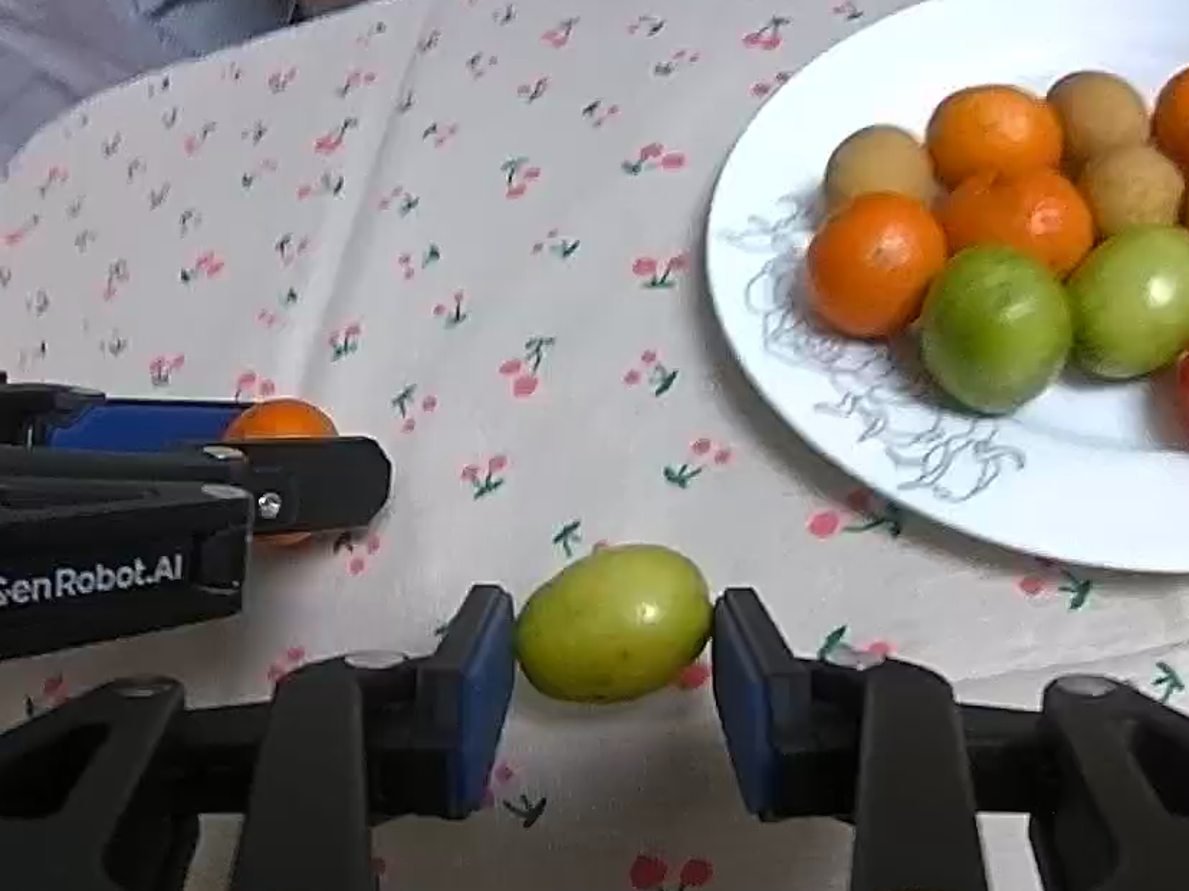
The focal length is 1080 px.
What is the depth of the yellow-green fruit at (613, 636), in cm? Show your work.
Real size ~ 2.2 cm
Edges: (613, 546), (613, 703)
Size in pixels = 703 - 546 = 157 px
Depth = focal length * real size / size in pixels = 1080 * 2.2 / 157 = 15.1 cm
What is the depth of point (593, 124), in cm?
32.2
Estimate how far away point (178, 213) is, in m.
0.366
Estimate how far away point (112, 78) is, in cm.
62.9
